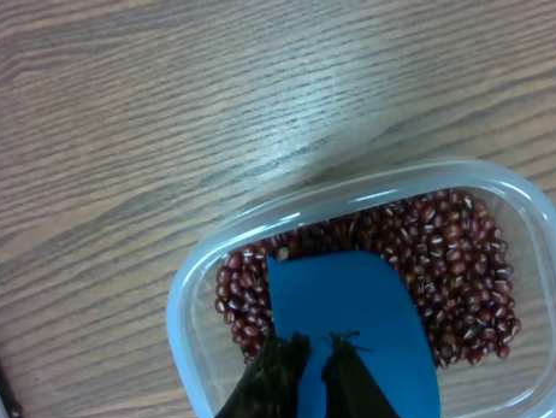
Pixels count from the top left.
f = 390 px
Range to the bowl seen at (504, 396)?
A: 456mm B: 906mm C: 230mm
C
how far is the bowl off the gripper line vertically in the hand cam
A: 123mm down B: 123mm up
A
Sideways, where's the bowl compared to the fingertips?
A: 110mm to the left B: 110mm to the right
B
